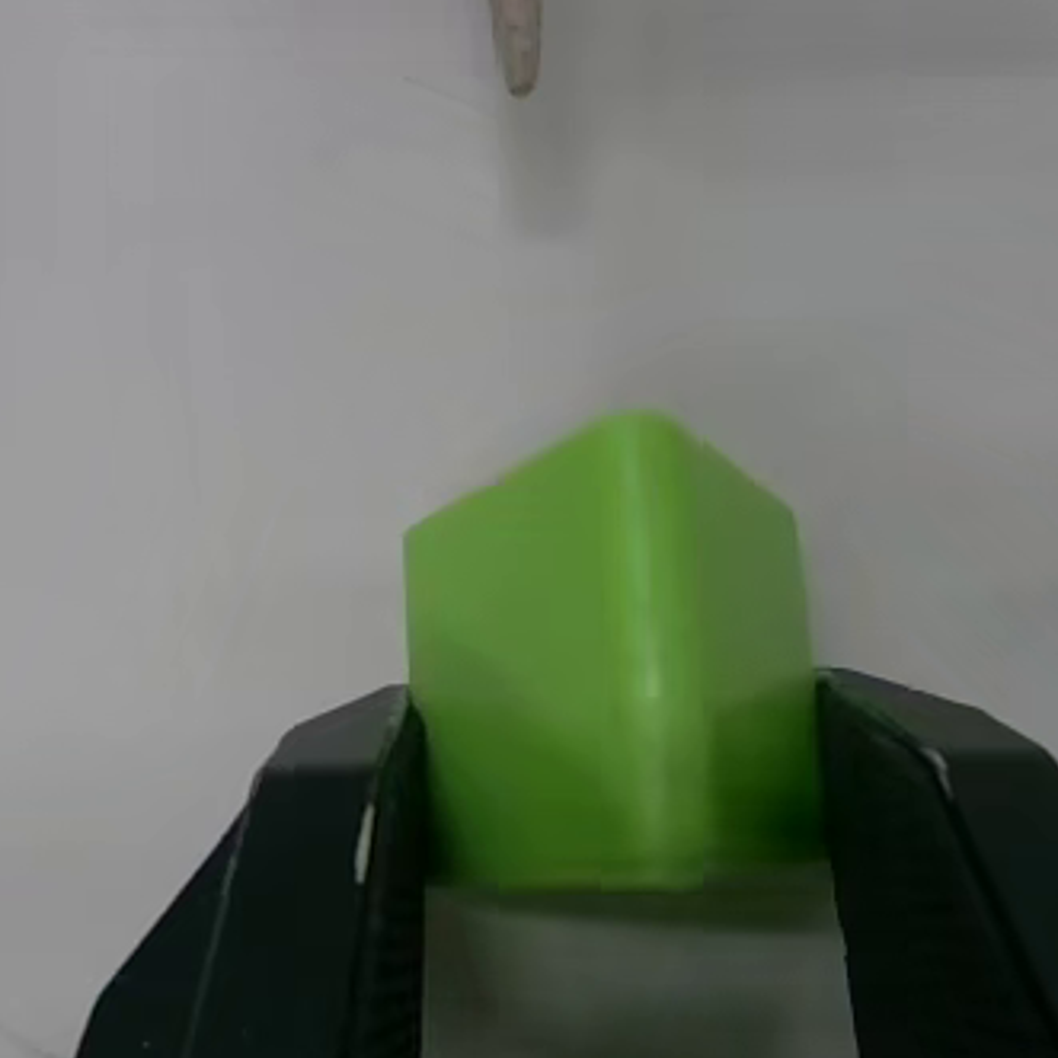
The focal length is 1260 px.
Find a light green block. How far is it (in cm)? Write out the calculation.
Pixel: (615, 656)
Opposite edges: (588, 427), (632, 891)
Apparent size = sqrt((632 - 588)^2 + (891 - 427)^2) = 466 px
Physical size ≈ 3.0 cm
Depth = focal length * physical size / apparent size = 1260 * 3.0 / 466 = 8.1 cm
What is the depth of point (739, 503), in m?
0.089
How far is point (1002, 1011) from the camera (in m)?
0.063
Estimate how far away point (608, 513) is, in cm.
8.1
